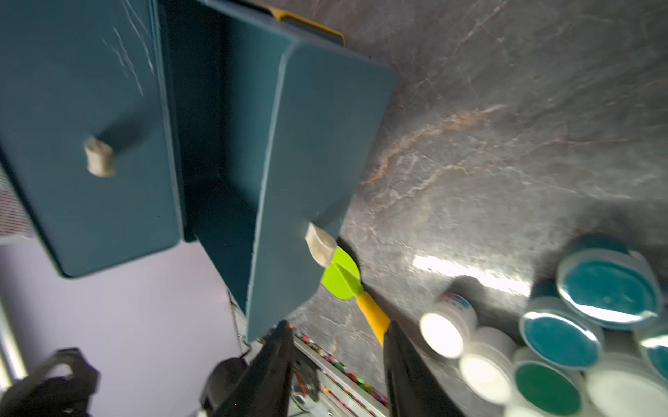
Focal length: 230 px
In gripper terms, how much left/right and up/down until the tool tip points at the teal cans at 607,289? Use cm. Answer in JSON. Count right and up as positive.
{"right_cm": 12.8, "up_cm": 0.4}
How much further along its pointing direction must the tool tip go to reach the level of the teal cans at 607,289? Use cm. Answer in JSON.
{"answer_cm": 2.1}
